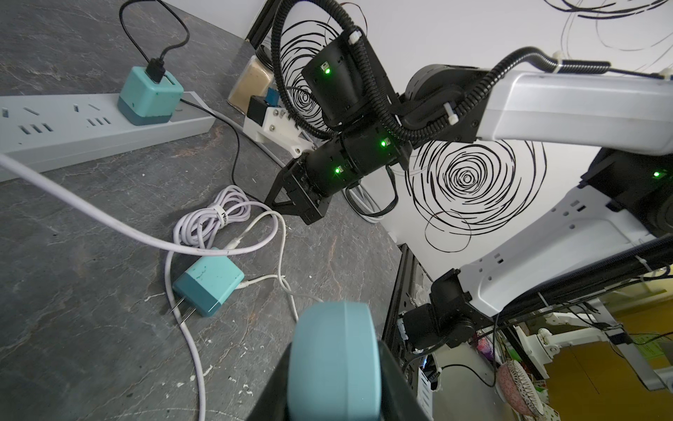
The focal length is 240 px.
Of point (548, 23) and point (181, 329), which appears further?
point (548, 23)

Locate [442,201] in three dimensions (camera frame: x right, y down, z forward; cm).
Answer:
(29.7, -3.0, 64.5)

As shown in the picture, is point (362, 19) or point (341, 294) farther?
point (362, 19)

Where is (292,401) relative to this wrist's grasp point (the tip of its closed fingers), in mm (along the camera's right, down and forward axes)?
(-11, -3, -32)

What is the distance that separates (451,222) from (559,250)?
1.268 ft

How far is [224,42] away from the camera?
0.55m

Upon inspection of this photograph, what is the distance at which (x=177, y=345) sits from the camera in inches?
7.58

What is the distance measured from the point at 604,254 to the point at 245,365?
15.39 inches

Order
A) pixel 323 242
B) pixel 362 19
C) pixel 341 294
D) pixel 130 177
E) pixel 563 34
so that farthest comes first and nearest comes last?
pixel 362 19, pixel 563 34, pixel 323 242, pixel 341 294, pixel 130 177

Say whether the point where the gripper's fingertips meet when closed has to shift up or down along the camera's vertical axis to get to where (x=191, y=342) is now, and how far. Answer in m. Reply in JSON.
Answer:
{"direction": "down", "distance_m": 0.052}

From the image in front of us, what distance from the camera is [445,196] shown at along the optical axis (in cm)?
63.9

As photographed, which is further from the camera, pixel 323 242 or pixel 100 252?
pixel 323 242

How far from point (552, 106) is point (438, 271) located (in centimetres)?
57.2

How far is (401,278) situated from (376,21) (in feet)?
1.95

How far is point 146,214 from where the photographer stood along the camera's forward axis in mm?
228

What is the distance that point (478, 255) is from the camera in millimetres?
653

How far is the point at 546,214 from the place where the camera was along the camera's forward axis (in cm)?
29.7

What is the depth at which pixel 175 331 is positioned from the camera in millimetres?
196

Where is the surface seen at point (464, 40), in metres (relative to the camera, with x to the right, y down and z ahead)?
(0.295, -0.367, 0.533)

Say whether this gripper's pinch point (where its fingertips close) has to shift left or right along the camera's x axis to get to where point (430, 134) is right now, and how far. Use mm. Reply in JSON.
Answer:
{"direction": "right", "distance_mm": 88}

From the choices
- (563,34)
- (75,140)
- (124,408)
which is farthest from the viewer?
(563,34)

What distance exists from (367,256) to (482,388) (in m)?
0.43

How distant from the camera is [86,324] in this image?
162mm

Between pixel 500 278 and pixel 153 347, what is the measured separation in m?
0.38

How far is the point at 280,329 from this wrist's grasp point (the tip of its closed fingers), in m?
0.20

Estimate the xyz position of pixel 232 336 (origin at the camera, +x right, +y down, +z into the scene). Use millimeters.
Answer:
(-98, 112, 227)

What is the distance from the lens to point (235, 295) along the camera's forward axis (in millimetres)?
250
